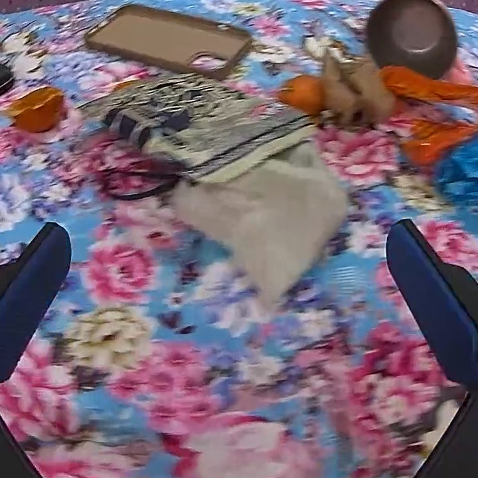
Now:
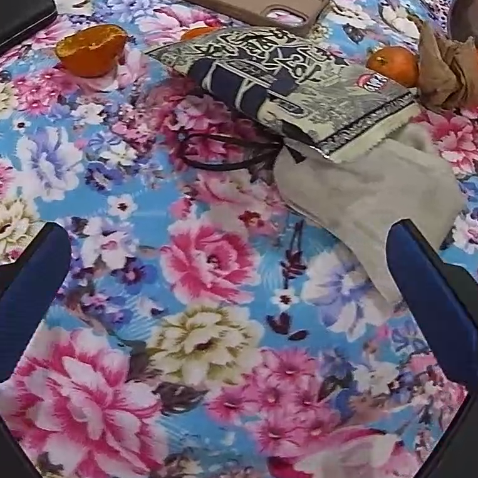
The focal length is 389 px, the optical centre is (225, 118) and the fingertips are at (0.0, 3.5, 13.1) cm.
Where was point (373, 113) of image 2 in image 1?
[257, 138]
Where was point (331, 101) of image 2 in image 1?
[215, 132]
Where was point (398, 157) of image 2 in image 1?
[279, 175]
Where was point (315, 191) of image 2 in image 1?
[207, 210]
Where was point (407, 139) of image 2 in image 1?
[298, 158]
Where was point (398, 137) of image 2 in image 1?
[288, 157]
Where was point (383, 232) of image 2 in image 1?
[265, 242]
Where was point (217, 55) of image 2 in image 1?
[128, 104]
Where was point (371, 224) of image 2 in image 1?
[255, 235]
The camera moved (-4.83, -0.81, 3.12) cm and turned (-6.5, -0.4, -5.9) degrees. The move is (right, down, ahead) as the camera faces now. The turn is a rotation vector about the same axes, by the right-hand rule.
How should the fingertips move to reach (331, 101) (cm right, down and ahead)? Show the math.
Same point in image 1: (215, 132)
Lens distortion: small
With the camera's turn undone = (215, 132) rotated by (6.5, 0.4, 5.9) degrees = (219, 87)
Disparity in x = 219 - 331 = -112 px
Pixels from centre = 219 - 225 = -6 px
Depth = (focal length * move right - pixels from centre * move ahead) / disparity = (389 * (-4.83) - (-6) * 3.12) / (-112) = (-1878.87 - (-18.72)) / (-112) = -1860.15 / (-112) = 16.6 cm
Right of the camera = (x - centre x) * depth / focal length = (331 - 225) * 16.6 / 389 = 4.5 cm
Down from the camera = (y - centre y) * depth / focal length = (101 - 118) * 16.6 / 389 = -0.7 cm
From the fingertips = (right, down, depth) - fingertips = (4.5, -0.7, 16.6) - (0.0, 3.5, 13.1) = (4.5, -4.2, 3.5) cm
Would closing now pinch that exact spot? no
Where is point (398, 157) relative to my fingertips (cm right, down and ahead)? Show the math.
Same point in image 1: (279, 175)
Lens distortion: too large to triangulate
Depth by eye: about 15.2 cm
Right of the camera: about 7.3 cm
Down from the camera: about 1.7 cm
From the fingertips = (right, down, depth) - fingertips = (7.3, 1.7, 15.2) - (0.0, 3.5, 13.1) = (7.3, -1.8, 2.1) cm
Would closing now pinch that exact spot? no
